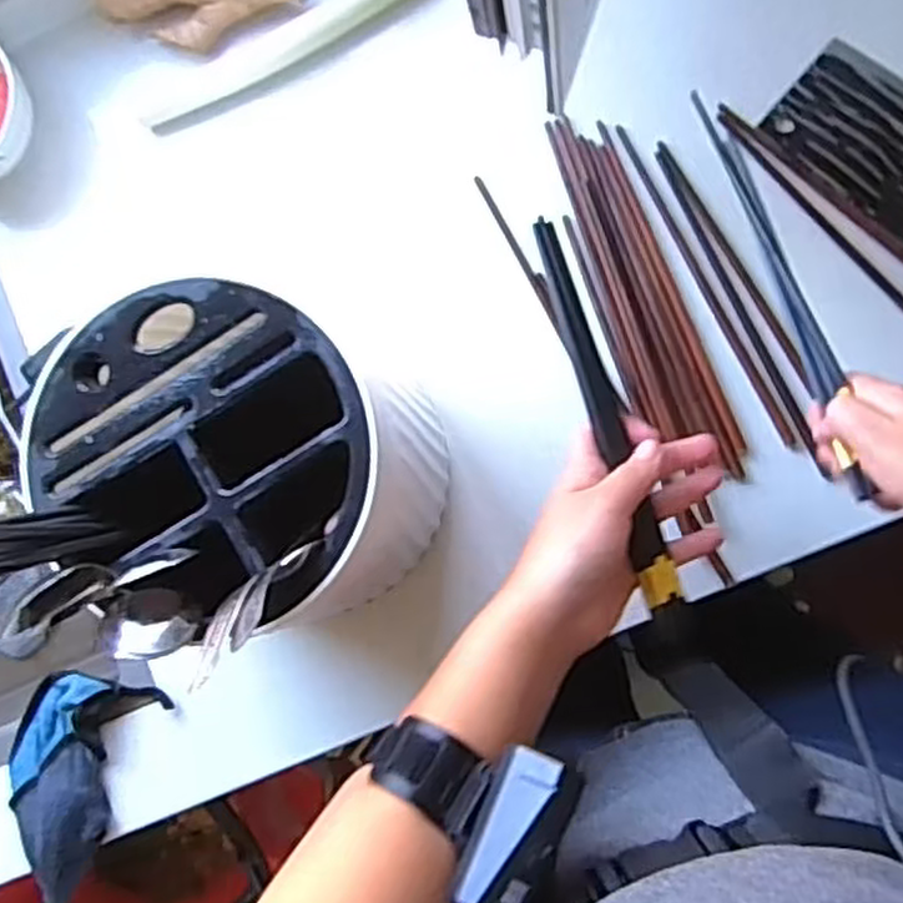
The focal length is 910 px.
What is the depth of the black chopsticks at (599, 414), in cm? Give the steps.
Endpoints: (544, 219), (668, 610)
True span ≈ 22.7 cm
Span in pixels = √((668 - 544)² + (610 - 219)²) = 410 px
Depth = focal length · true span / span in pixels = 910 · 22.7 / 410 = 50.4 cm
